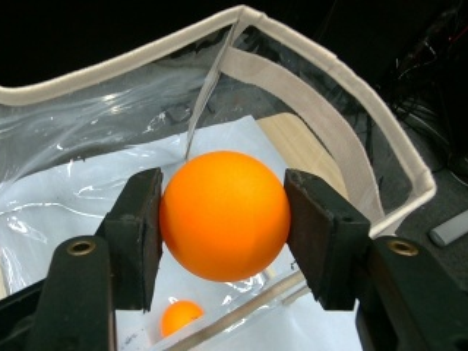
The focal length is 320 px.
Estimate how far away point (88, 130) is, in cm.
27.0
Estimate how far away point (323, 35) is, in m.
1.25
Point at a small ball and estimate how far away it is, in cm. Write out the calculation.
Pixel: (180, 316)
Opposite edges: (161, 327), (195, 304)
Apparent span = √((195 − 161)² + (327 − 304)²) = 41 px
Physical span ≈ 3.5 cm
Distance from the camera = focal length × physical span ÷ apparent span = 320 × 3.5 ÷ 41 = 27.3 cm
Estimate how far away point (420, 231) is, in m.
1.20
